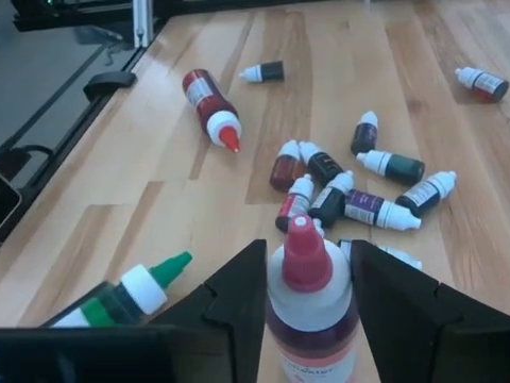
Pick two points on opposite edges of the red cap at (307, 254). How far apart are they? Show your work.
Physical size ≈ 1.3 cm
Edges: (284, 254), (327, 254)
Size in the image = 327 − 284 = 43 px
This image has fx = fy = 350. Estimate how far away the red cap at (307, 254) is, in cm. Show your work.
Distance = focal length × physical size / size in the image = 350 × 1.3 / 43 = 10.6 cm
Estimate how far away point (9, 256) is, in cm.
25.2
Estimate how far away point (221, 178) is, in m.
0.281
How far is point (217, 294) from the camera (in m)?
0.071
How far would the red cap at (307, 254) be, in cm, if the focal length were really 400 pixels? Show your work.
Distance = focal length × physical size / size in the image = 400 × 1.3 / 43 = 12.1 cm
